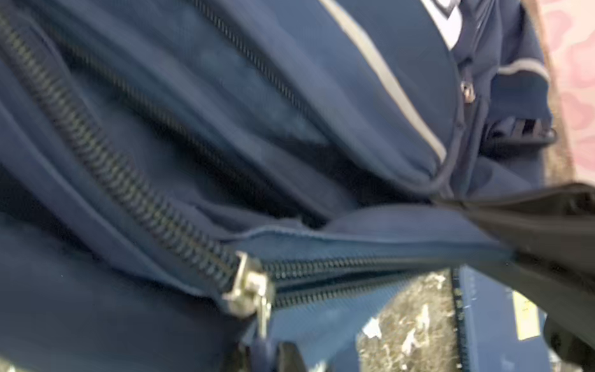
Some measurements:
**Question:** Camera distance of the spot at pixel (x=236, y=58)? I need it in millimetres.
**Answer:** 148mm

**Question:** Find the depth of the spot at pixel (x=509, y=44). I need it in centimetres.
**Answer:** 32.9cm

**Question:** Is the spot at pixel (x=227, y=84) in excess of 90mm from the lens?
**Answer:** yes

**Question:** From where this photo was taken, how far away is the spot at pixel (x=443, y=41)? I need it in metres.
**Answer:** 0.258m

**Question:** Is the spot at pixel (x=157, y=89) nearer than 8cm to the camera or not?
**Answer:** no

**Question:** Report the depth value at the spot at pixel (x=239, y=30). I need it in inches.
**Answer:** 5.7in

